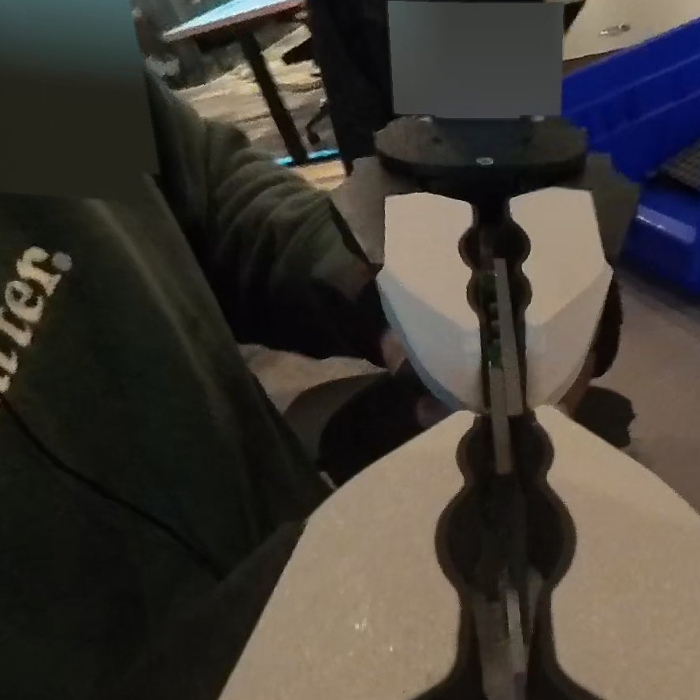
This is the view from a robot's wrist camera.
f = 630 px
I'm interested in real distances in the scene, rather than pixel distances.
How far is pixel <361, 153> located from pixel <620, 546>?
Approx. 129 cm
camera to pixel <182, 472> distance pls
Approx. 23 cm
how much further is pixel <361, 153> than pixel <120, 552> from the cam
Approx. 112 cm
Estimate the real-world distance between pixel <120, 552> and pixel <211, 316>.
Approx. 12 cm
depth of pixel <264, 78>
Approx. 332 cm
